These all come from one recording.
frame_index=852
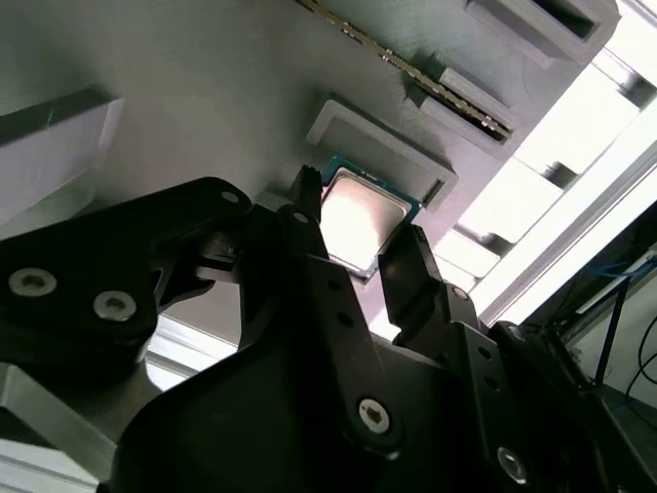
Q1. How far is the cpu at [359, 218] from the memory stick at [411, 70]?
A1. approximately 52 mm

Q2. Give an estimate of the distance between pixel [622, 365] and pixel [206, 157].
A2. approximately 1466 mm

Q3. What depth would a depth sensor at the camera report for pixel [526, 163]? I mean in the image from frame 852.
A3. approximately 169 mm

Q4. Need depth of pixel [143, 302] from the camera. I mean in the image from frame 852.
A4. approximately 69 mm

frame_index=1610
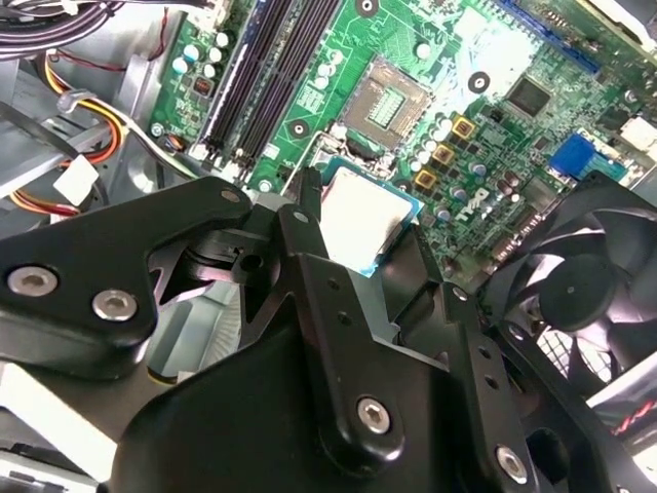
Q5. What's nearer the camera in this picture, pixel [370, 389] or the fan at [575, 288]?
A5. pixel [370, 389]

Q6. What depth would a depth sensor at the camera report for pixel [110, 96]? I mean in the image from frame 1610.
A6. approximately 246 mm

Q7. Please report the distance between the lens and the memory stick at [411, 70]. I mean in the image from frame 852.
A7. approximately 124 mm

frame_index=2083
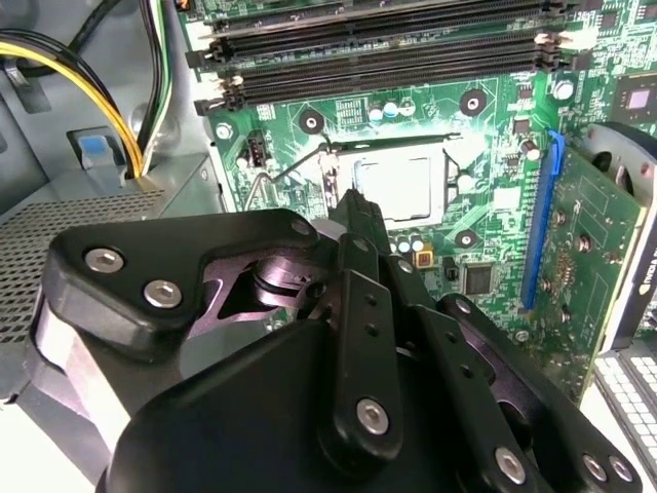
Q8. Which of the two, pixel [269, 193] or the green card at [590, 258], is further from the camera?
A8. pixel [269, 193]

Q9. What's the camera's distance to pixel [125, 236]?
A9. approximately 80 mm

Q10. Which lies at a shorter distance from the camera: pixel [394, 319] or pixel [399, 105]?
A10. pixel [394, 319]

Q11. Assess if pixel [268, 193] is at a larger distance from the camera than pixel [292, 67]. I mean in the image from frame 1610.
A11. yes

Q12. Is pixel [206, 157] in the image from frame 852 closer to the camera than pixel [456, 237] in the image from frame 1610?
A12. yes

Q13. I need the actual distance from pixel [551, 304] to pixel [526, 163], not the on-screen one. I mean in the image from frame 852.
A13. approximately 1247 mm

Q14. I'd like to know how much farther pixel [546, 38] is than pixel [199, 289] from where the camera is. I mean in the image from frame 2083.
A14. approximately 83 mm

